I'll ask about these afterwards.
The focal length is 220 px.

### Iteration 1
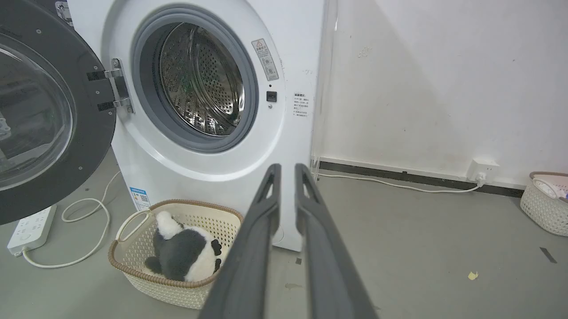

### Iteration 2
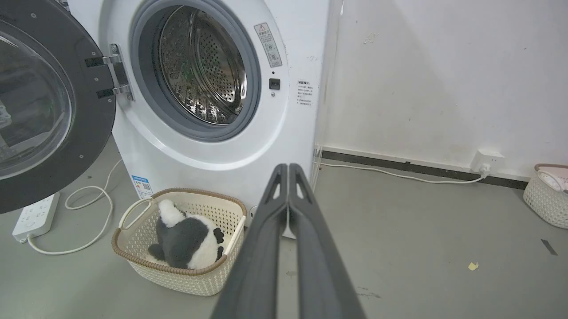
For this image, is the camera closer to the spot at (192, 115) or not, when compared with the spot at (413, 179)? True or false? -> true
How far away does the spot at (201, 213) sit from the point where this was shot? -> about 680 mm
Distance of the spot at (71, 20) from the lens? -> about 425 mm
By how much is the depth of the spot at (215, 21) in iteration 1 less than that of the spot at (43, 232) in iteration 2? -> 258 mm
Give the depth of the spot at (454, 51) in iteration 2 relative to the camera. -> about 746 mm
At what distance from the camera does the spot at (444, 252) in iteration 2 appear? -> about 664 mm
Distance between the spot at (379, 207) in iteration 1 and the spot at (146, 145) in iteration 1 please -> about 858 mm
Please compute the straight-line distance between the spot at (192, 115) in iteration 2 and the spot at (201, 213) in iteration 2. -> about 305 mm
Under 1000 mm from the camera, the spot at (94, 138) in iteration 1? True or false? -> true
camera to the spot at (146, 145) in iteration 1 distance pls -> about 625 mm
